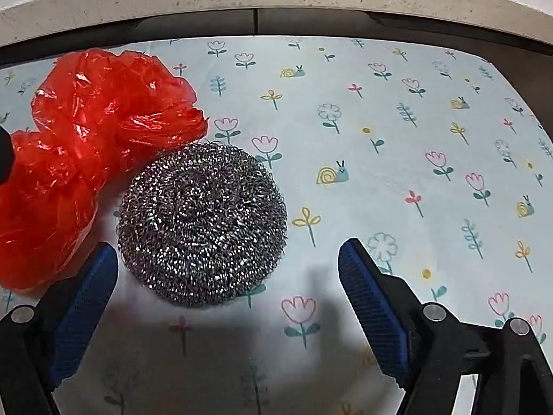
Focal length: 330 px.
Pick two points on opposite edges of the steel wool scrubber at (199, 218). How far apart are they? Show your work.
Real size ≈ 6.9 cm
Edge pixels: (176, 150), (227, 301)
Size in pixels = sqrt((227 - 176)^2 + (301 - 150)^2) = 159 px
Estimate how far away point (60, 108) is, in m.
0.129
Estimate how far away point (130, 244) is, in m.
0.129
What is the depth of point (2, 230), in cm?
9.9
